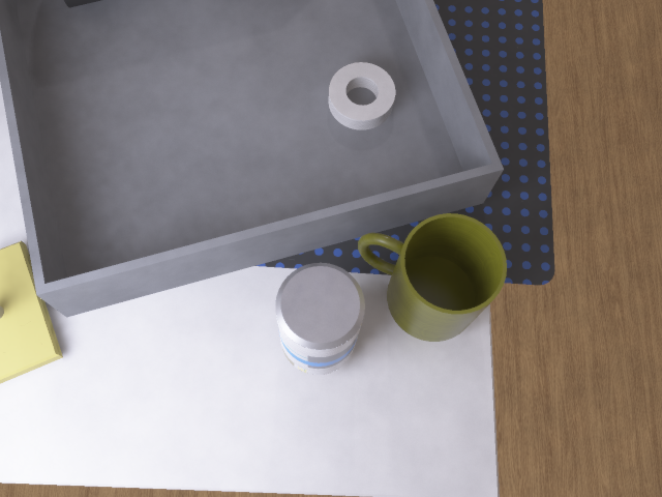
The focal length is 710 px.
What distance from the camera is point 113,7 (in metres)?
0.74

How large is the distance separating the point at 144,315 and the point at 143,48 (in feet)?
0.92

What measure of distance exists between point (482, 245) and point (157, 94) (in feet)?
1.16

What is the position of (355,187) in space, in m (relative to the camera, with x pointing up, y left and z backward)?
(0.058, -0.023, -0.680)

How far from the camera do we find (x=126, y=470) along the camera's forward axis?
59.2cm

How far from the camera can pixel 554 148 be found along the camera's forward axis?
167.1 centimetres

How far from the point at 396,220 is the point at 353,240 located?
1.79 inches

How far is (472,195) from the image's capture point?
2.131ft

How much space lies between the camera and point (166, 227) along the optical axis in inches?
25.99

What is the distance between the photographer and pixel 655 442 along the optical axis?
145.8cm

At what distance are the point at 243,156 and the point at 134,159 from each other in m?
0.10

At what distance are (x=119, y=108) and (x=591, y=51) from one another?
1.40 metres

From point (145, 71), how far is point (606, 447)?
1199 millimetres

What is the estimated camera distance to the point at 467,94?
2.080 feet

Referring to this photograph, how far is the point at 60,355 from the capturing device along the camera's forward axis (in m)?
0.61

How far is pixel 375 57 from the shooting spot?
728mm

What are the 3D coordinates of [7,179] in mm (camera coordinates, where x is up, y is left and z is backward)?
(66, 311, -674)

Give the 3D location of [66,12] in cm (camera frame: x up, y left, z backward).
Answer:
(24.6, 27.6, -73.4)
